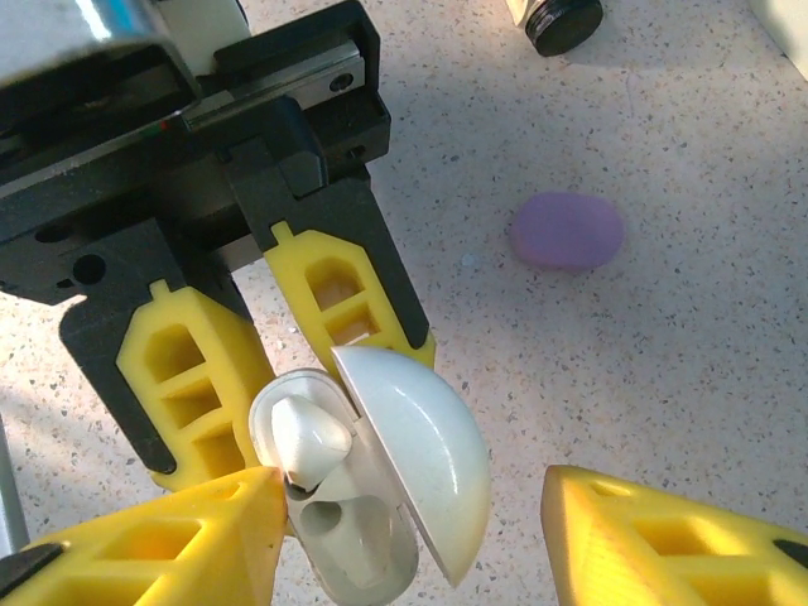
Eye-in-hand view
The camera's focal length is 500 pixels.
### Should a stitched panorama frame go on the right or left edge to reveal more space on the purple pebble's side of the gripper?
Right.

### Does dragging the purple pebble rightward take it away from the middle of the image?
Yes.

